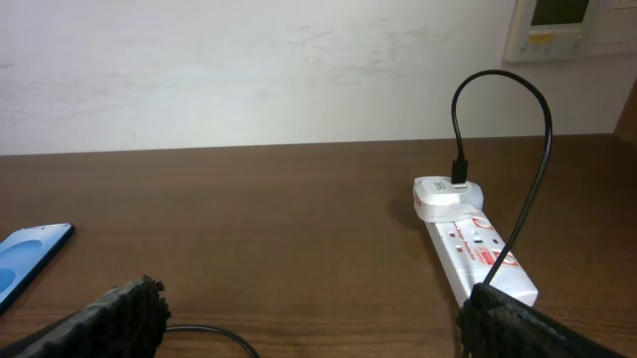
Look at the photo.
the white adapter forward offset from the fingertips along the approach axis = 231 millimetres.
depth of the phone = 379 millimetres.
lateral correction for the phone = Left.
